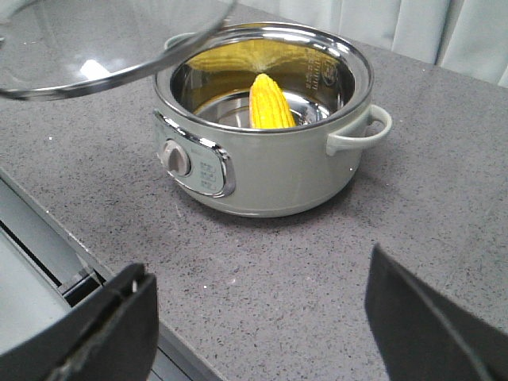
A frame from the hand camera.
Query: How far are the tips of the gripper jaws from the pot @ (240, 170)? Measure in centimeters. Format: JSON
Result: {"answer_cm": 26}
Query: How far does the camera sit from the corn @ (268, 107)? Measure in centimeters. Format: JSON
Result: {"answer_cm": 45}
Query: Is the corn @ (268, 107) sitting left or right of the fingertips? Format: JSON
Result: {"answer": "right"}
